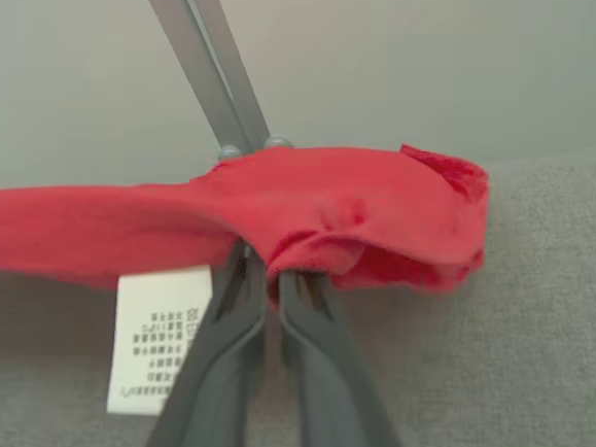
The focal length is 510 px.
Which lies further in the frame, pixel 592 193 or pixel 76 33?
pixel 76 33

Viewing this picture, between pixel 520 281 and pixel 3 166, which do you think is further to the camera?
pixel 3 166

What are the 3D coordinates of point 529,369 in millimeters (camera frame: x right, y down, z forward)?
(92, 58, 213)

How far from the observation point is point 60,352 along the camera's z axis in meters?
0.291

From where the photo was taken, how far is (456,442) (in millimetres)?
198

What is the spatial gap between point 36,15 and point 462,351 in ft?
2.055

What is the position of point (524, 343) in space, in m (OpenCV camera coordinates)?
(0.094, 0.050, 0.222)

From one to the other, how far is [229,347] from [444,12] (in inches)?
21.36

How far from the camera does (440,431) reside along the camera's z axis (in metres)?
0.203

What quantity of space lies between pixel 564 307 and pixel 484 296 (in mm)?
33

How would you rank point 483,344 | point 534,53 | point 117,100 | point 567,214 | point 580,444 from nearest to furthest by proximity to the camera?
point 580,444 < point 483,344 < point 567,214 < point 534,53 < point 117,100

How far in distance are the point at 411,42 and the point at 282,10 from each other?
0.146 m

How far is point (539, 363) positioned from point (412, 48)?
0.433 meters

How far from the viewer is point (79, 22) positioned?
1.958 feet

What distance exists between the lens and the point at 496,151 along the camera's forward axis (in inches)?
25.28

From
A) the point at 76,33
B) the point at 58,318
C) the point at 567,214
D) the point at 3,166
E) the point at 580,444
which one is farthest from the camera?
the point at 3,166

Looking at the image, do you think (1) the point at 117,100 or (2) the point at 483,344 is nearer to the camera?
(2) the point at 483,344

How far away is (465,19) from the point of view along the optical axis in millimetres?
537

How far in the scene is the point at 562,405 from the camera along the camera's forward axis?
199 millimetres

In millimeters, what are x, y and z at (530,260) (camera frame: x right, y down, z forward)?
(112, 17, 256)

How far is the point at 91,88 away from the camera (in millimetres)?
659

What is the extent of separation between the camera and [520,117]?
0.608 m

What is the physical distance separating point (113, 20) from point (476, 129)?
457 millimetres
